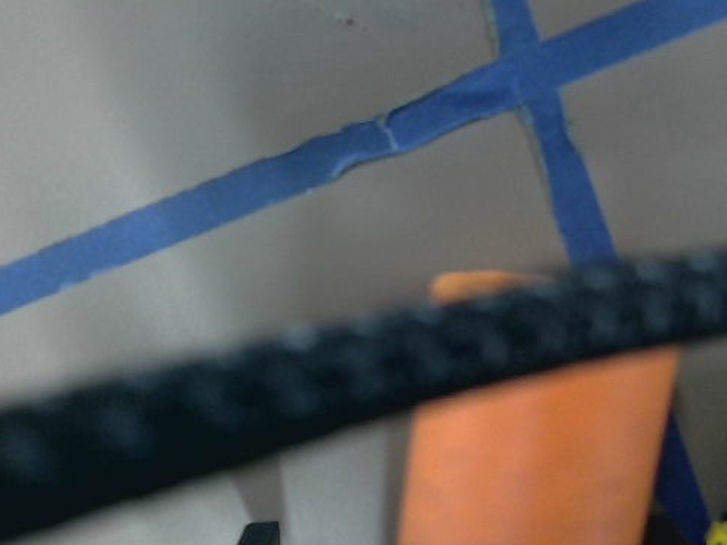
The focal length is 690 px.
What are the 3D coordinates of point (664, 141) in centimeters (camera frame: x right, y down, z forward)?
(6.5, -2.8, 14.6)

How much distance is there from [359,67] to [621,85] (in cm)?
5.6

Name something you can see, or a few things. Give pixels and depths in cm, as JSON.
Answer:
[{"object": "orange cylinder", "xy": [529, 487], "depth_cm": 11.9}]

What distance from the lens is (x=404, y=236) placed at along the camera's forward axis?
154 mm

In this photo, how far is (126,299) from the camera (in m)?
0.16

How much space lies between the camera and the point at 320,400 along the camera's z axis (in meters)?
0.15

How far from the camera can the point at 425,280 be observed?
15.5 cm

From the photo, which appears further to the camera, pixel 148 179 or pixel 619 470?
pixel 148 179

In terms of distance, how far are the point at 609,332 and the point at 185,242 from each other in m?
0.10

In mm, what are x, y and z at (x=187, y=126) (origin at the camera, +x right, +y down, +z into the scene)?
(-39, -32, 155)

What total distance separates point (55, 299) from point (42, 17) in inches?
2.45

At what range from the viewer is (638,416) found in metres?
0.12

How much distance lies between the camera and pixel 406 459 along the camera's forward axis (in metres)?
0.16

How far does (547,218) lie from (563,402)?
47mm

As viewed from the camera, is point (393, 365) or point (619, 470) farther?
point (393, 365)

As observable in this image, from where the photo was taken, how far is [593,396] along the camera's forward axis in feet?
0.39

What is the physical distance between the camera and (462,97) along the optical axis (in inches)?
5.84
